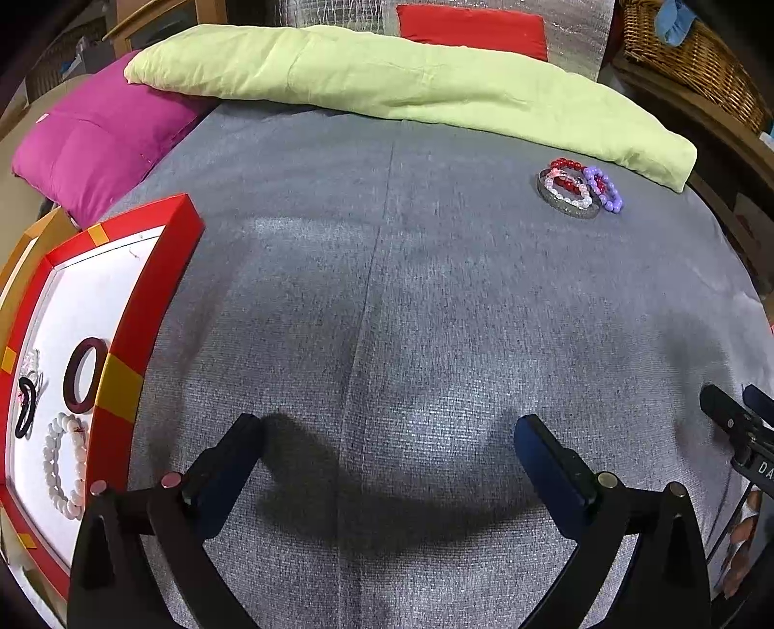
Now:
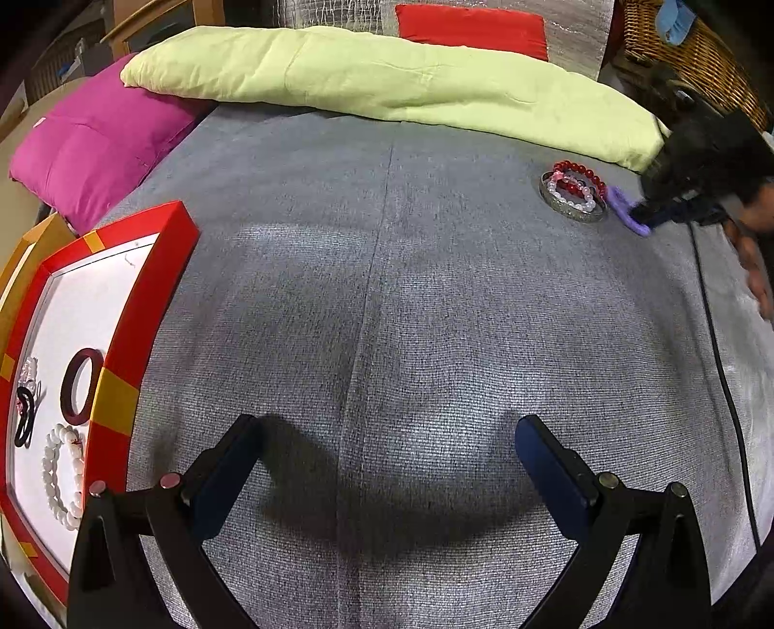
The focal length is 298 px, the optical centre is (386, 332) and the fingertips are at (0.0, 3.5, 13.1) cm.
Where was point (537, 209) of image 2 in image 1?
[534, 206]
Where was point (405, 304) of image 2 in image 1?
[405, 294]
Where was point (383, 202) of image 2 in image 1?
[384, 198]
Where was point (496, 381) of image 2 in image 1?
[494, 368]
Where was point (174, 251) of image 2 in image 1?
[179, 243]
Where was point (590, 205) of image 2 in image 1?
[587, 201]
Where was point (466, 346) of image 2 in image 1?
[464, 334]
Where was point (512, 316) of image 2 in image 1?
[509, 306]
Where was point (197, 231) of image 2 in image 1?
[202, 224]
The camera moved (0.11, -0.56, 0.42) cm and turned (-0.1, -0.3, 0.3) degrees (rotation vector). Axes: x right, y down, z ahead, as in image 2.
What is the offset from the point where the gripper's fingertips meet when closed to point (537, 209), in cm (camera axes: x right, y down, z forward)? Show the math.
Same point in image 1: (534, 206)
Lens distortion: too large to triangulate
Estimated depth ~ 18.5 cm
Right of the camera ~ 11.0 cm
Down from the camera ~ -9.0 cm
Offset = (right, down, depth) - fingertips = (11.0, -9.0, 18.5) - (0.0, 3.5, 13.1) = (11.0, -12.5, 5.4) cm
Would closing now pinch that exact spot? no
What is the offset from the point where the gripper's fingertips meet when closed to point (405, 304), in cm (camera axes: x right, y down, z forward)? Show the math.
Same point in image 1: (405, 294)
Lens distortion: small
Without the rotation = (405, 294) rotated by (0.1, 0.3, -0.3) degrees = (406, 293)
Disparity in y = 293 - 304 = -11 px
Pixels from centre = 293 - 332 = -39 px
Depth = (focal length * move down - pixels from centre * move ahead) / disparity = (298 * (-0.56) - (-39) * 0.42) / (-11) = (-166.88 - (-16.38)) / (-11) = -150.5 / (-11) = 13.7 cm
Right of the camera = (x - centre x) * depth / focal length = (405 - 386) * 13.7 / 298 = 0.9 cm
Down from the camera = (y - centre y) * depth / focal length = (304 - 332) * 13.7 / 298 = -1.3 cm
Offset = (right, down, depth) - fingertips = (0.9, -1.3, 13.7) - (0.0, 3.5, 13.1) = (0.9, -4.8, 0.6) cm
Would closing now pinch that exact spot? no
